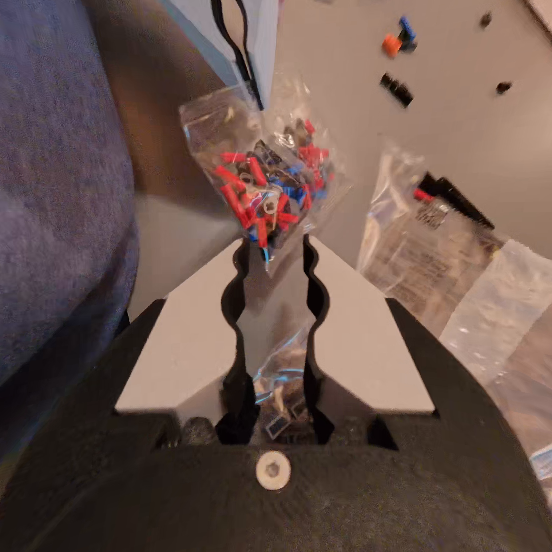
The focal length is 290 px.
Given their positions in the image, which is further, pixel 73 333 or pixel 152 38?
pixel 152 38

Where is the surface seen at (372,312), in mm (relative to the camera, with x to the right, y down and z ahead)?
(29, 11, 89)

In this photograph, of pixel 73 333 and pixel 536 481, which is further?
pixel 73 333

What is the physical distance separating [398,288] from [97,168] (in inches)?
7.43

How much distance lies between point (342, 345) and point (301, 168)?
11.1 cm

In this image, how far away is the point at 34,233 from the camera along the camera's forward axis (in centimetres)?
10.8

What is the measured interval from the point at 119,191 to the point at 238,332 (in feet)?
0.384

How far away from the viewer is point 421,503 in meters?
0.047

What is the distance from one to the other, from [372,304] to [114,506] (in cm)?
7.6

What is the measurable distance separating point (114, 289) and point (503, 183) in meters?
0.297

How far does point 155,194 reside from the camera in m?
0.185

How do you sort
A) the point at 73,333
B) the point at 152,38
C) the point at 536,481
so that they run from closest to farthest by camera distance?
1. the point at 536,481
2. the point at 73,333
3. the point at 152,38

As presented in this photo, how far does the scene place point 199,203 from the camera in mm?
189

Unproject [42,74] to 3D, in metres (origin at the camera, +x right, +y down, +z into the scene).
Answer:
(-0.094, -0.082, 0.117)

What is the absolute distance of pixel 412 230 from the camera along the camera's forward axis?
21.1 centimetres

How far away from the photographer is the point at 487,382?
0.188m

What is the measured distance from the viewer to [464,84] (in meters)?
0.259

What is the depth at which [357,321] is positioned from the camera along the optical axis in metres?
0.085

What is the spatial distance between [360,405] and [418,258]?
16.9 centimetres

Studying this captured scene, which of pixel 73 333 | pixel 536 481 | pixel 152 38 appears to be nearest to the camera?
pixel 536 481

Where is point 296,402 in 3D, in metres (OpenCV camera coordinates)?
(0.011, 0.071, 0.167)

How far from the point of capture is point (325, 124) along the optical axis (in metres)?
0.221
